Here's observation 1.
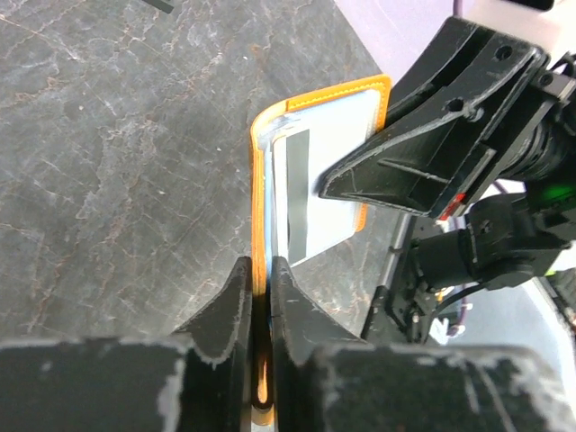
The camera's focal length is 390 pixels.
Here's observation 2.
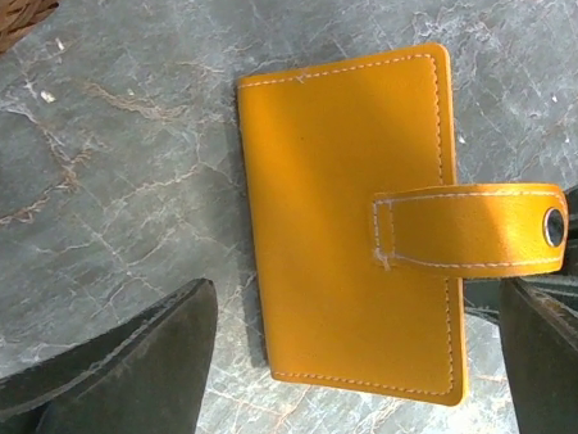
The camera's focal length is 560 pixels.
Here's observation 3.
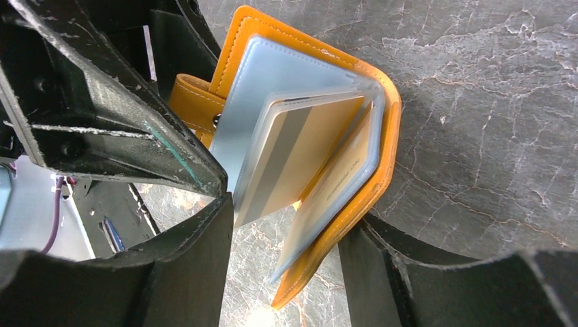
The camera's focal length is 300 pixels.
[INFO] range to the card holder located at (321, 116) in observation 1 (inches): 6.7
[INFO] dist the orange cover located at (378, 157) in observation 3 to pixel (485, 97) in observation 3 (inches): 3.2
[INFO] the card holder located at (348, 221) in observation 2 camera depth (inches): 6.6
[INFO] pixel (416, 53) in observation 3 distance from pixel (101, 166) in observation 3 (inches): 6.7
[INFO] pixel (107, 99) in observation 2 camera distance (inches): 7.0
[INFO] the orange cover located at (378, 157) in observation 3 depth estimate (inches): 4.0
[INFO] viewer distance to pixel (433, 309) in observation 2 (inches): 6.1
